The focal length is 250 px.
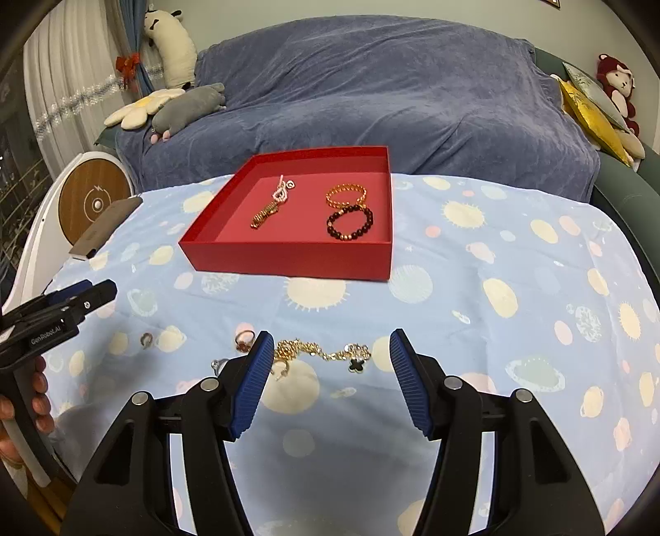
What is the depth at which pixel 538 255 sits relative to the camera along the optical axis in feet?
0.814

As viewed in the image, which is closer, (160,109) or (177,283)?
(177,283)

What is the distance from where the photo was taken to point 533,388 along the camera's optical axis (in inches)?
5.90

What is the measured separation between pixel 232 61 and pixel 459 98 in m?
1.270

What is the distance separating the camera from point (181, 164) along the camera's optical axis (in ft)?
2.946

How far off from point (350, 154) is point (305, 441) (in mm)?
395

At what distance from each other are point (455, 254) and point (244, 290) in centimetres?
23.9

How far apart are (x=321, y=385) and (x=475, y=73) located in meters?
1.378

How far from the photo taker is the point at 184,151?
87.0 cm

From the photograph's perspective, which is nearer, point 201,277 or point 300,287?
point 300,287

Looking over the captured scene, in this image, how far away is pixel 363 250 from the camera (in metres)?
0.223

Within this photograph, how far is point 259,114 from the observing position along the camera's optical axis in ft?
2.896

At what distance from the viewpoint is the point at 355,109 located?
29.34 inches

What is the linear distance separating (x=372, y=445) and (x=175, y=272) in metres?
0.305

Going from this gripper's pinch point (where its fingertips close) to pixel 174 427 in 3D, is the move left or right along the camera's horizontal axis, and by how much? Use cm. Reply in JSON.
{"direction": "left", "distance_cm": 5.3}

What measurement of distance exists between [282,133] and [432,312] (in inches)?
31.50

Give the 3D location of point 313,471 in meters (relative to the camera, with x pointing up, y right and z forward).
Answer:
(-0.147, -0.012, 0.139)

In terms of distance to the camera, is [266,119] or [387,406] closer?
[387,406]

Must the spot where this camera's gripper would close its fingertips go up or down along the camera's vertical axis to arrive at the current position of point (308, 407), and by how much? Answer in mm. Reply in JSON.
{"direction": "down", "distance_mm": 72}

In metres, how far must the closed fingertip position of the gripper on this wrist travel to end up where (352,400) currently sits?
0.083

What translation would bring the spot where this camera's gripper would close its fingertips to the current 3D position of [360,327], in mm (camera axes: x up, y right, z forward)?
(-17, 26, 92)

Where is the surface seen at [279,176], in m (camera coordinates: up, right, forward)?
(0.166, -0.092, 0.437)

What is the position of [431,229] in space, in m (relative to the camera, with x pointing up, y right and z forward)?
(0.047, 0.127, 0.300)

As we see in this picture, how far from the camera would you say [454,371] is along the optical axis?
0.179m

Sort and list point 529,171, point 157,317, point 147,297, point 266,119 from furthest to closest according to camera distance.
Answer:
point 266,119
point 529,171
point 147,297
point 157,317

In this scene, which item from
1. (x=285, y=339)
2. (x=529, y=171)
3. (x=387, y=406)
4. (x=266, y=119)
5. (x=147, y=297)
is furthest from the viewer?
(x=266, y=119)

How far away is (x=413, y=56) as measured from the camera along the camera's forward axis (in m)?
0.823
